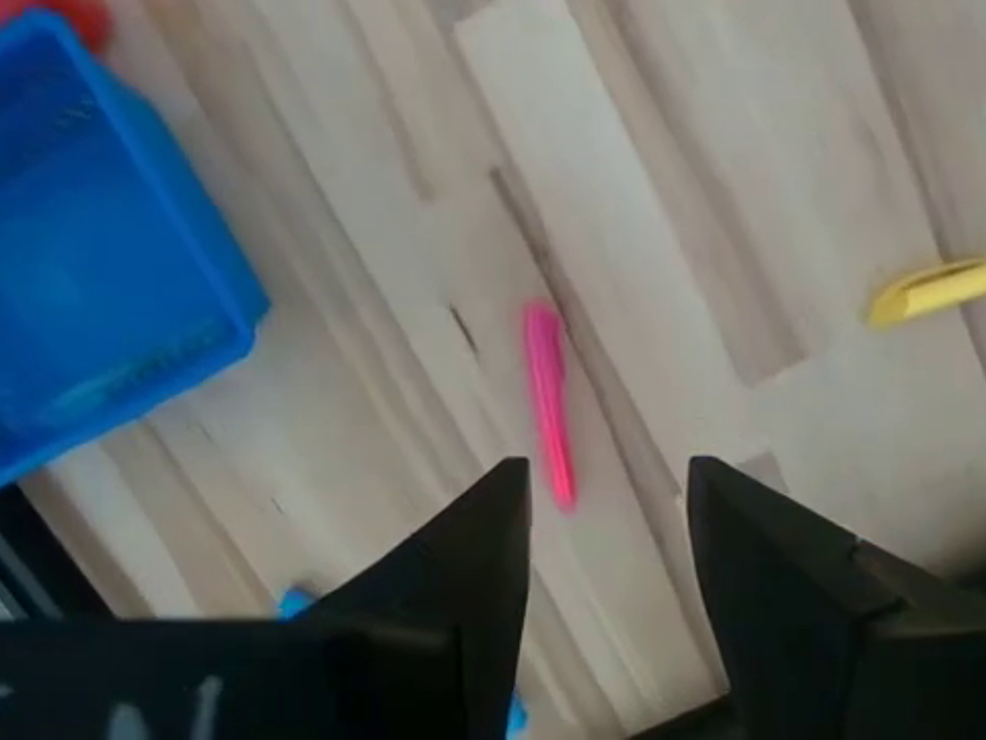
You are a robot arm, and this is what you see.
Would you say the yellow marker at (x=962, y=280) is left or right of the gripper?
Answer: right
